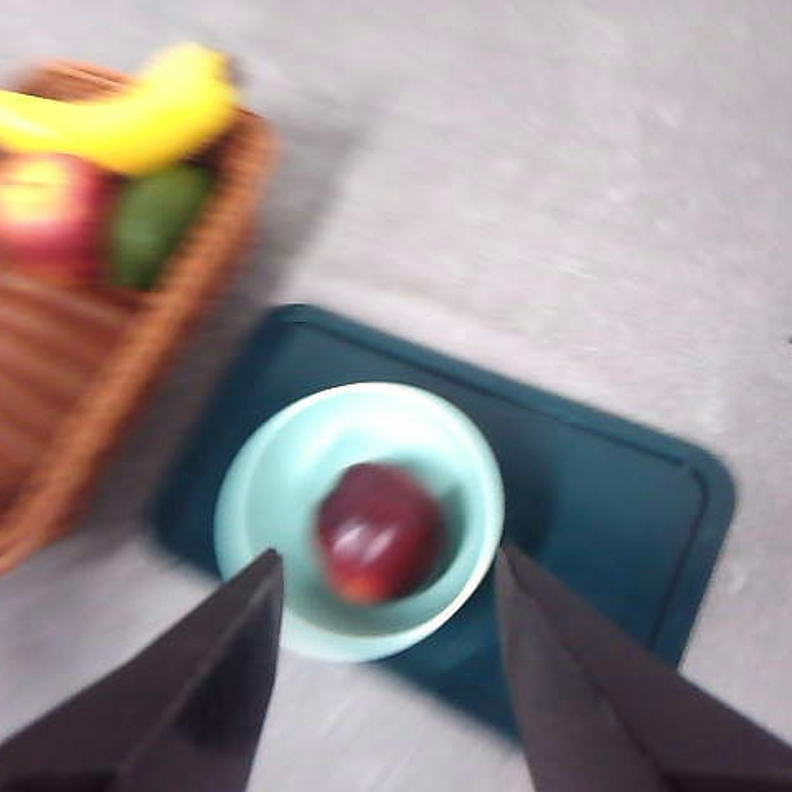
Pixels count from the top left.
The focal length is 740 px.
- On which side, left or right, of the fingers is the dark tray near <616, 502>?
- Right.
- On which side, left or right, of the fingers is the teal bowl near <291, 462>?
- Left.
- whats the distance gripper tips -> the plum near <381, 532>
No need to be exact.
- 19 centimetres.
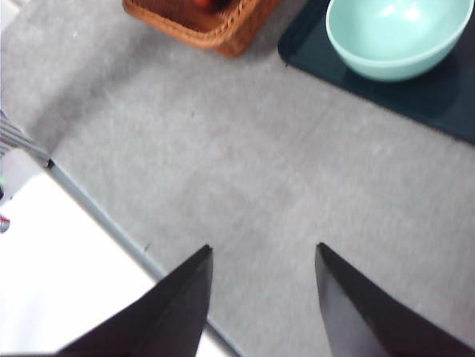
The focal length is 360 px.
- On which side, left or right, of the fingers is the dark tray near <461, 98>?
- Right.
- On which side, left or right, of the fingers is the teal bowl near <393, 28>?
- Right.
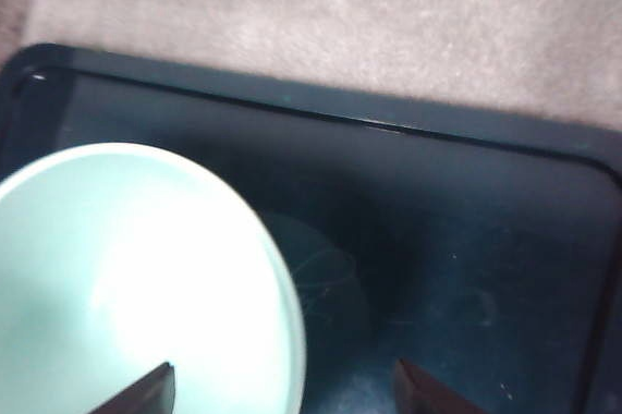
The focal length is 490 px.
- On which side, left or right, of the fingers is the dark tray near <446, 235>?
- Right.
- On which side, left or right, of the fingers is the mint-green bowl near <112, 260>?
- Left.
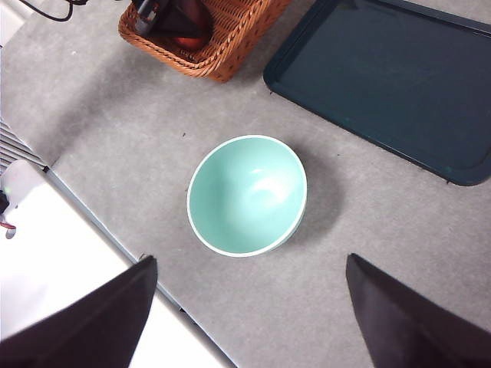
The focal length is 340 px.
- On which side, left or right, of the fingers is the dark tray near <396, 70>?
- Right.
